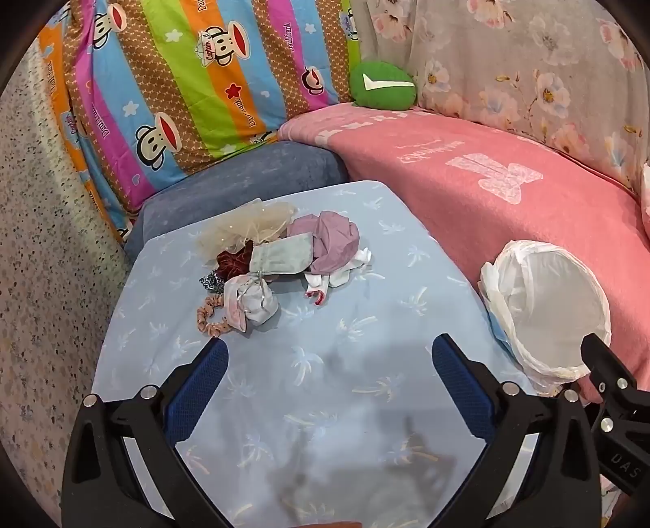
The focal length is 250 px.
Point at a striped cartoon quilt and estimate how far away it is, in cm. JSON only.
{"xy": [183, 94], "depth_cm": 64.2}
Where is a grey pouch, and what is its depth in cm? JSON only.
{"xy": [280, 256], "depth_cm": 36.0}
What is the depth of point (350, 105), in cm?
111.1
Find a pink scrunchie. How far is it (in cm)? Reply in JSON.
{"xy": [211, 321], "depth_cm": 34.6}
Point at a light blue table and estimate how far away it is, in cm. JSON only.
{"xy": [325, 390], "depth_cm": 25.6}
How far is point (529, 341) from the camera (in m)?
0.41
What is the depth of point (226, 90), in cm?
74.6
